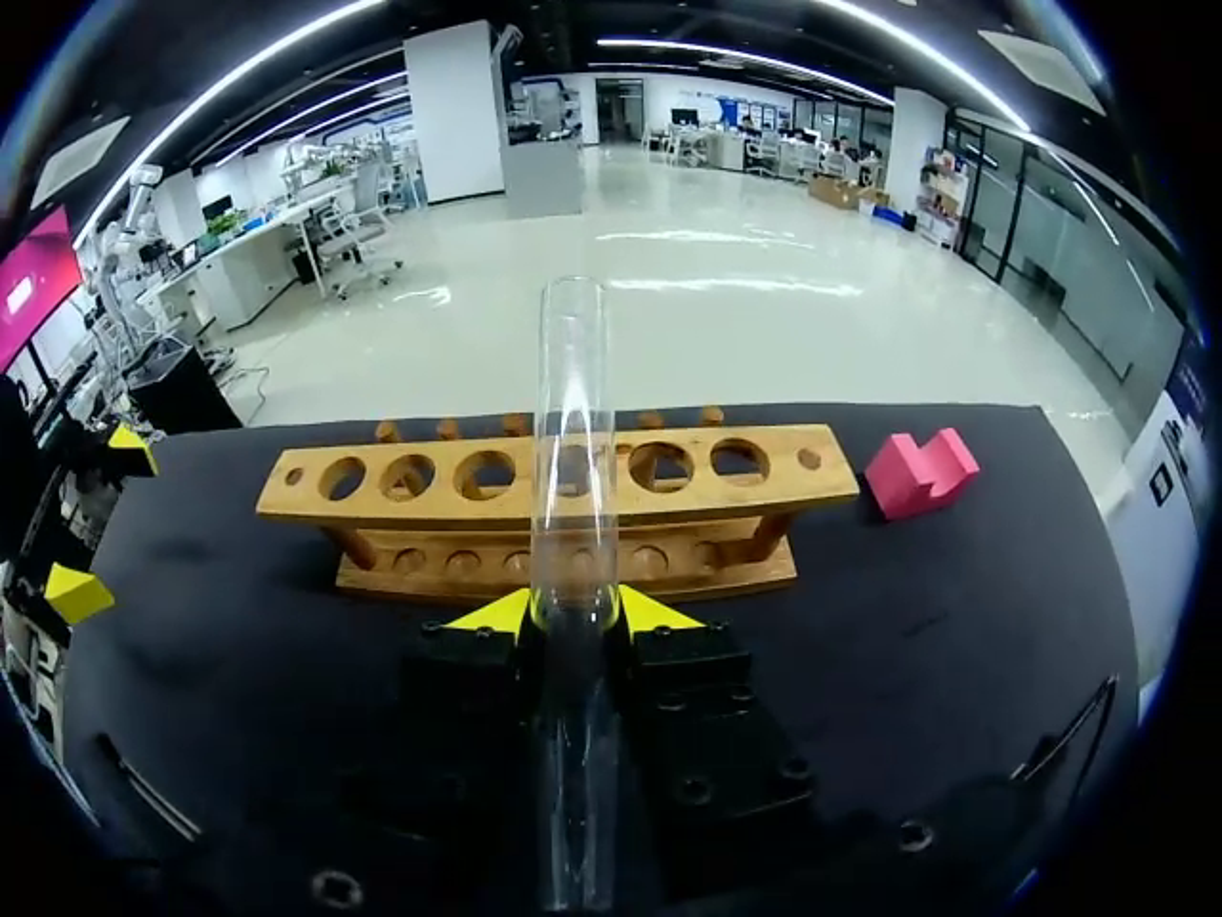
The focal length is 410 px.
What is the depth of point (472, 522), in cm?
12.6
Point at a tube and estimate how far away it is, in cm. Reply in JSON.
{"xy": [575, 526], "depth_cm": 10.4}
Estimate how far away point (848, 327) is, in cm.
189.1
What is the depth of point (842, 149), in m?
3.970
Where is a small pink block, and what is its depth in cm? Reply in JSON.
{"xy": [913, 478], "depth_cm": 17.9}
